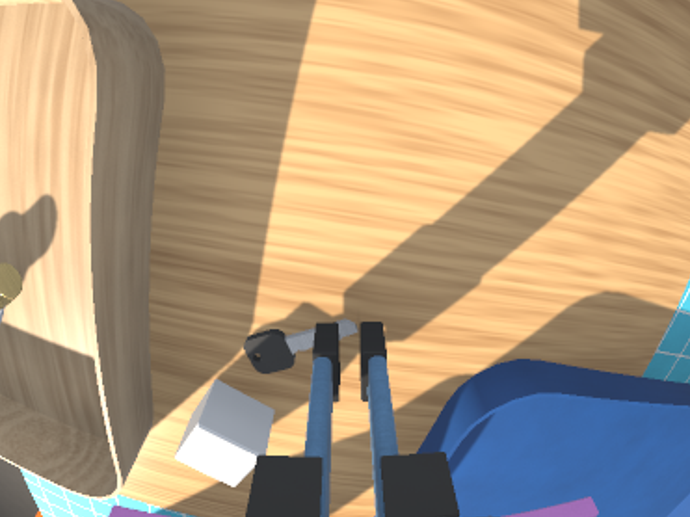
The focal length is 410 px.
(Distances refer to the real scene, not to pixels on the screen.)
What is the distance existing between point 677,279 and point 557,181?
0.305 ft

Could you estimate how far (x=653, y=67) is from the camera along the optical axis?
116 millimetres

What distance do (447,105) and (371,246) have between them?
56mm

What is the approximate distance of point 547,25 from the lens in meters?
0.11

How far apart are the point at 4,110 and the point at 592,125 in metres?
0.23

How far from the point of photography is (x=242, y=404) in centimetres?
16.7

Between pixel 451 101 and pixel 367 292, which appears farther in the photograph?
pixel 367 292

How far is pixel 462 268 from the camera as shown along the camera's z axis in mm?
149

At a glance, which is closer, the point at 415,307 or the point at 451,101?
the point at 451,101

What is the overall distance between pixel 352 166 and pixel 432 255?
44 mm

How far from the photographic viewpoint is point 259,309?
0.16 m

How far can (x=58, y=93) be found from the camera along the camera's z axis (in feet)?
0.39

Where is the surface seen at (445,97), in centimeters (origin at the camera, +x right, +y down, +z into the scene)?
(3.3, -5.3, 12.5)

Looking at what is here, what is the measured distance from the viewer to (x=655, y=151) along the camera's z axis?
0.426 ft

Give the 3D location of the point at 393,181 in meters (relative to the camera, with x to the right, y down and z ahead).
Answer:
(0.016, -0.026, 0.137)

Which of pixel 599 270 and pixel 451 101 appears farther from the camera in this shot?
pixel 599 270

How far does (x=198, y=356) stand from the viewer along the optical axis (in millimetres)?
166
